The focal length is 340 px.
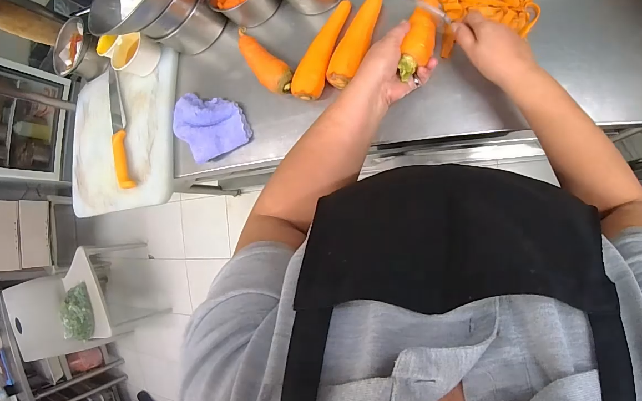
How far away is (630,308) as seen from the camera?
0.126m

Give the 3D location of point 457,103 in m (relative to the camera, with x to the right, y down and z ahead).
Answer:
(0.197, -0.144, 0.456)

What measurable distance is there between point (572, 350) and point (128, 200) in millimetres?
745

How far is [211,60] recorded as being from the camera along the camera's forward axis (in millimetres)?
653

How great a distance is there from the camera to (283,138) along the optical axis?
0.541 meters

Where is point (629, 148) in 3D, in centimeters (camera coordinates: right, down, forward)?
(89.1, -15.5, 68.1)

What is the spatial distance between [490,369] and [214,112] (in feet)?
1.800

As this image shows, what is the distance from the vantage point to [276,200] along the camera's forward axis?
36.6 cm

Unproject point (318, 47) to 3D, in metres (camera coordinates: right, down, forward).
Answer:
(-0.009, -0.235, 0.487)

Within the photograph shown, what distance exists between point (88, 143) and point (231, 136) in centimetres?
47.0

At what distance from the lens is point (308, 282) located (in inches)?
8.22

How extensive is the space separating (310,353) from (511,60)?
0.368 m

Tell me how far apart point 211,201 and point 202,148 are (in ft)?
3.566

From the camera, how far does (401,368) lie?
135 mm

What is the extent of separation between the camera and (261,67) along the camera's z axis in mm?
514

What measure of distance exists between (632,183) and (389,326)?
309mm

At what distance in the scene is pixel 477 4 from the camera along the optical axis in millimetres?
427

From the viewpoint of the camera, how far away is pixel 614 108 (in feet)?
1.176
